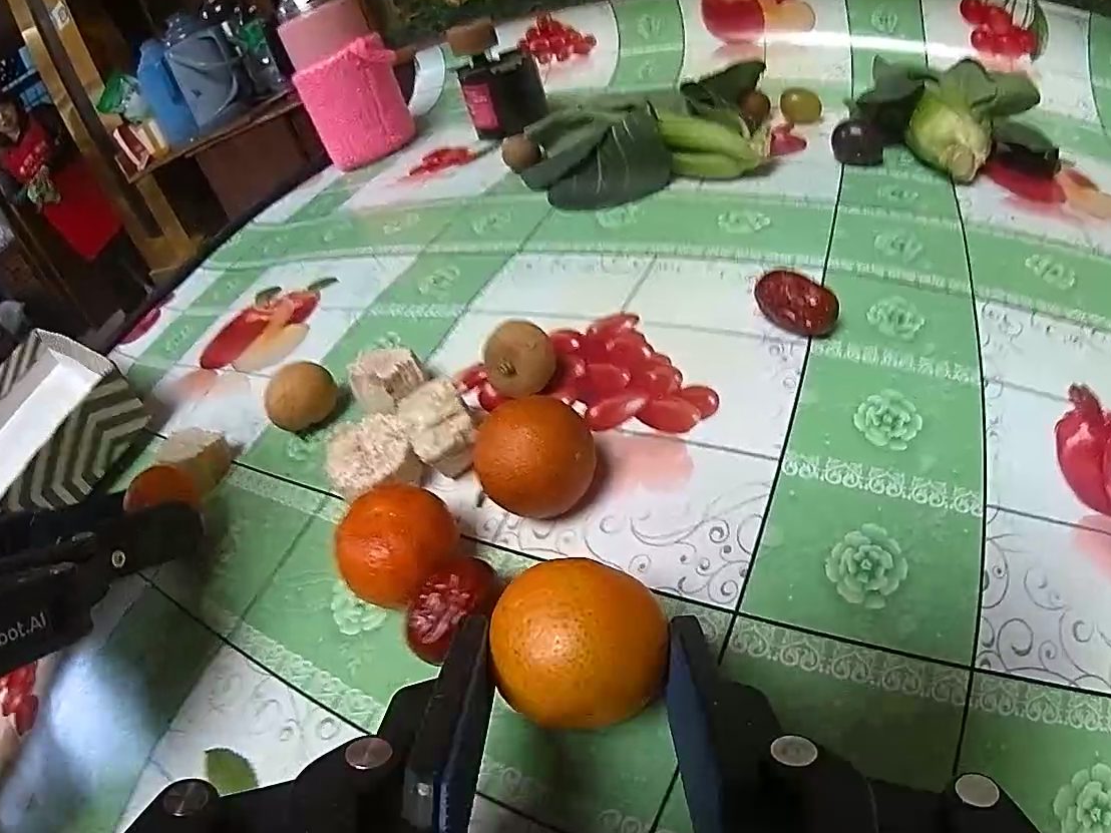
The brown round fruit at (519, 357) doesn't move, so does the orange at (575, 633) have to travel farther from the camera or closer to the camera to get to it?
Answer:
Farther
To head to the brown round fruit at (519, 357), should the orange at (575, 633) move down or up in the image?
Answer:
Up
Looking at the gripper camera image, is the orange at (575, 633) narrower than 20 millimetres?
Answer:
No
